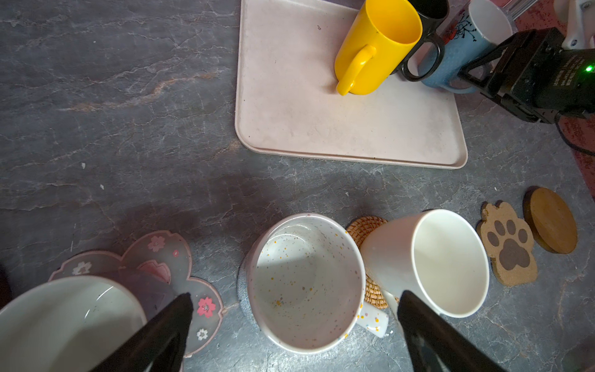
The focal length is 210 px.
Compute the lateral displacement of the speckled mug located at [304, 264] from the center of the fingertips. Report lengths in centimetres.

right 1.3 cm

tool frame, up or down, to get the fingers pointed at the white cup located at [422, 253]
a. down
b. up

a

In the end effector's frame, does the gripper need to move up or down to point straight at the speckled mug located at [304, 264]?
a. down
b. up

a

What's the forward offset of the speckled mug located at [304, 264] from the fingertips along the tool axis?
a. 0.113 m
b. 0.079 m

a

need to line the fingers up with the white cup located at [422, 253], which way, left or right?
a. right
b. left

a

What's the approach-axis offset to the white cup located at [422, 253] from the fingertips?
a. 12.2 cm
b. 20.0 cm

a

